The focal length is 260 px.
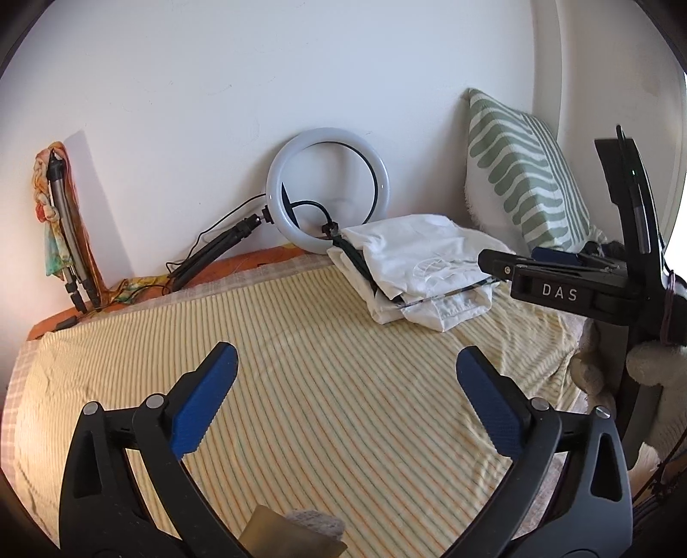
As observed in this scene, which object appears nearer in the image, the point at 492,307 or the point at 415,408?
the point at 415,408

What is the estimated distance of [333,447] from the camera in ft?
0.70

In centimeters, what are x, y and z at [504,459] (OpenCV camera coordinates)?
(16.5, 19.3, 18.1)

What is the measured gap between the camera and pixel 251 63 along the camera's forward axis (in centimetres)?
33.4

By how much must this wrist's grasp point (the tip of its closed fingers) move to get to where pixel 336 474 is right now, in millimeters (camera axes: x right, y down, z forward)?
(-6, 152, 58)

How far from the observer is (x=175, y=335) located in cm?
32.0

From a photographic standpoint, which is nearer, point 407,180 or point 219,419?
point 219,419

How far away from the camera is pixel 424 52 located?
0.45 meters

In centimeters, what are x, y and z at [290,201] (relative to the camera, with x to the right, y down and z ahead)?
(-10.4, -14.0, 50.5)

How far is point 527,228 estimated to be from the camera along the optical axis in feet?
1.79

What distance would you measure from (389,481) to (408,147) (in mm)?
646

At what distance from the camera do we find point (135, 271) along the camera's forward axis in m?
0.41

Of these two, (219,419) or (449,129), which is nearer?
(219,419)

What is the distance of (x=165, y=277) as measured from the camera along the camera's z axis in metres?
0.44

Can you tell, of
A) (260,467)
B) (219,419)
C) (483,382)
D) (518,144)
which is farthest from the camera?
(518,144)

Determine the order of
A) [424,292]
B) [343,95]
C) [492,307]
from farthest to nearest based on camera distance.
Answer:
[343,95]
[492,307]
[424,292]

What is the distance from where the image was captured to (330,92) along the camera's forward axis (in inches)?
16.97

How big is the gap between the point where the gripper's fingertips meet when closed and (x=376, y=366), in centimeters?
18.9

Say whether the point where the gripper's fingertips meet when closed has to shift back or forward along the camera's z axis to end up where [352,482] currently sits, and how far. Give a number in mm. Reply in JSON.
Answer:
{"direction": "forward", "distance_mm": 52}

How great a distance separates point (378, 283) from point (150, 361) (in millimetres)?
331

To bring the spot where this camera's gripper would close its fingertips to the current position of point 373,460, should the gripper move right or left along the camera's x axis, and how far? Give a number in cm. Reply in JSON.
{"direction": "right", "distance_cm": 2.9}

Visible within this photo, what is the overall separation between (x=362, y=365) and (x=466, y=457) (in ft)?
0.53

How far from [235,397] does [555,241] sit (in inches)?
28.49

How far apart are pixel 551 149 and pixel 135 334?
1279 millimetres

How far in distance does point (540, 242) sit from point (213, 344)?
71.5 centimetres

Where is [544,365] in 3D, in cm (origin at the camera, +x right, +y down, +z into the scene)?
(27.6, 13.0, 26.8)

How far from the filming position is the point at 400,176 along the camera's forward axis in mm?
615
